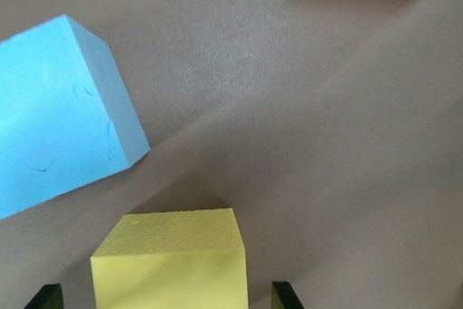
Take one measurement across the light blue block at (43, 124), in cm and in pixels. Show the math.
Actual size ≈ 6.0 cm
Edge pixels: (7, 40), (71, 189)
Size in the image = √((71 - 7)² + (189 - 40)²) = 162 px
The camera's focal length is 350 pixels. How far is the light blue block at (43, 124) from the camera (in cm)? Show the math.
Depth = focal length × actual size / size in the image = 350 × 6.0 / 162 = 13.0 cm
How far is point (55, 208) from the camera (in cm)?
19.6
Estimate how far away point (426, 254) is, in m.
0.194
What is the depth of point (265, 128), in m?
0.187
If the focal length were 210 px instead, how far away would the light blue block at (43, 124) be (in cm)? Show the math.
Depth = focal length × actual size / size in the image = 210 × 6.0 / 162 = 7.8 cm
